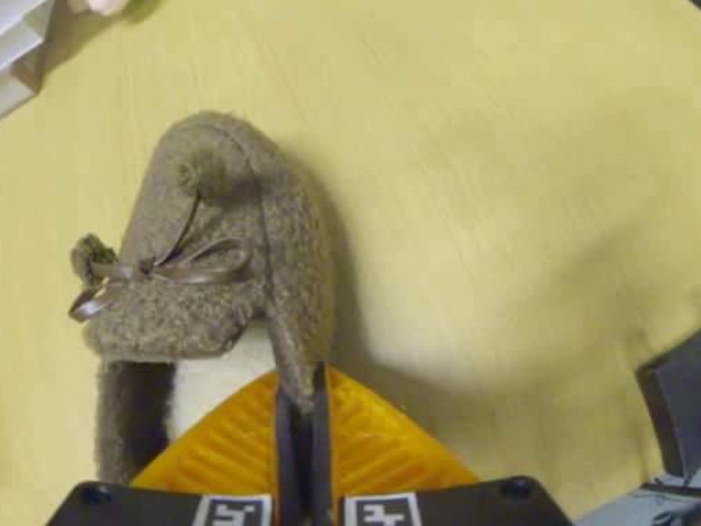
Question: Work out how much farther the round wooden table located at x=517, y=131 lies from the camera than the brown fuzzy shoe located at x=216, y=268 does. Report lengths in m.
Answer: 0.073

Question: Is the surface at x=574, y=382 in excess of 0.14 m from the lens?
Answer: yes

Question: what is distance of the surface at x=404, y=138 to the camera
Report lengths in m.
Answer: 0.230

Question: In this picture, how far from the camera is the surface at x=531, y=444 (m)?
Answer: 0.181

